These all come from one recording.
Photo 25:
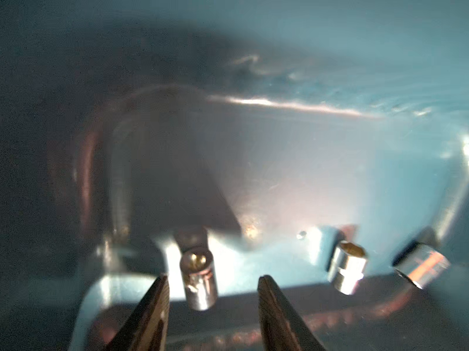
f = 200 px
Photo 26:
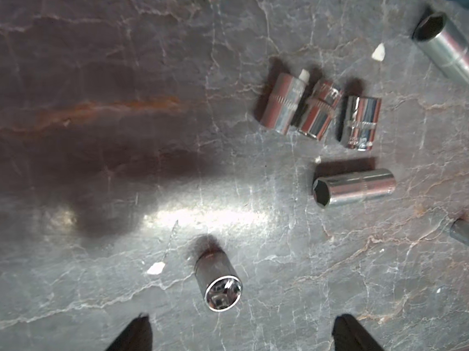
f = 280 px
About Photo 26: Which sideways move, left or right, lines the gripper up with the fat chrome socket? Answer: Right.
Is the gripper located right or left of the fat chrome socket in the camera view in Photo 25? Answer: Left.
